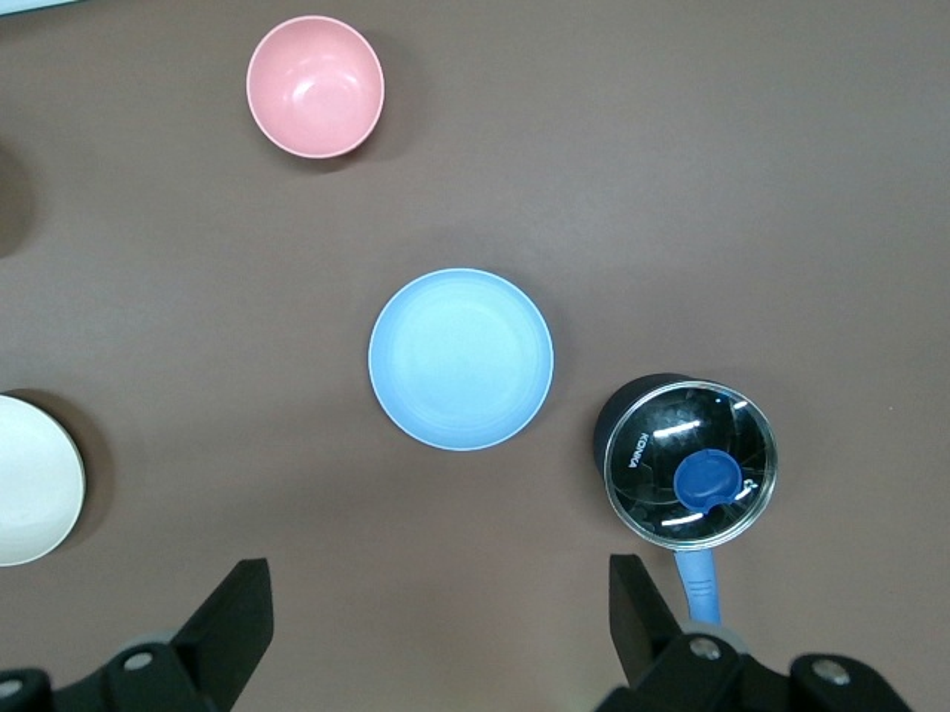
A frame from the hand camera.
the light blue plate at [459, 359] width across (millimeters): 202
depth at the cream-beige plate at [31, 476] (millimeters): 648
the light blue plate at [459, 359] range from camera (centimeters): 63.9
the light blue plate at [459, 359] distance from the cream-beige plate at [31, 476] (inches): 19.9
